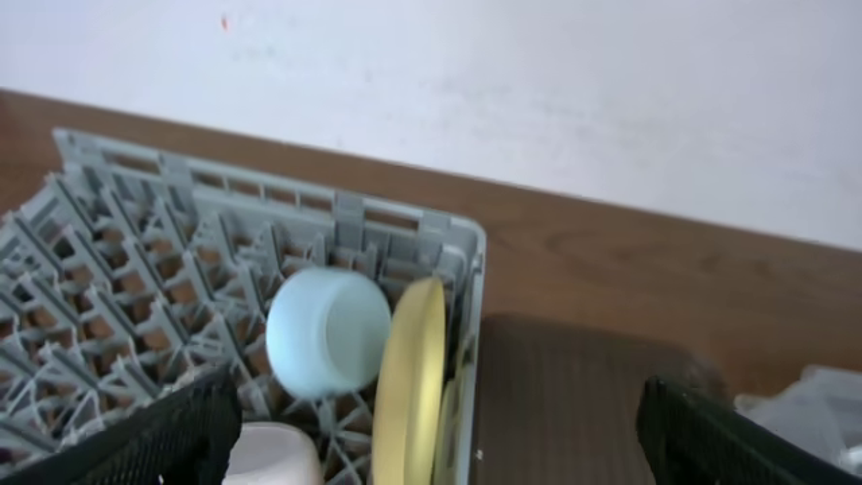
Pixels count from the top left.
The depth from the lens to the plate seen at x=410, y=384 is 24.8 centimeters.
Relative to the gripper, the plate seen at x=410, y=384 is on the left.
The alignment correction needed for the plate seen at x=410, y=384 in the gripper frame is 1.3 centimeters left and 10.9 centimeters down.
